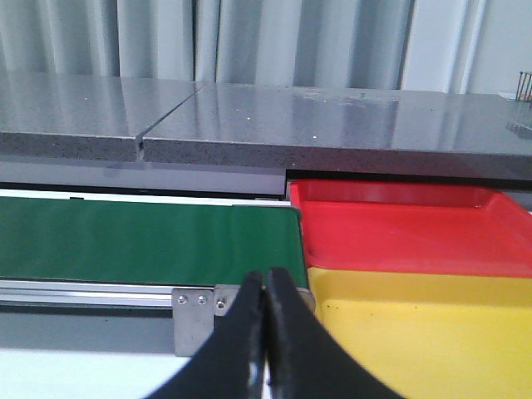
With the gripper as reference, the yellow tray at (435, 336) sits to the right.
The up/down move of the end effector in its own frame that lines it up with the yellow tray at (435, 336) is 7.4 inches down.
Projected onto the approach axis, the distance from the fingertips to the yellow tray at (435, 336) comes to 8.3 inches.
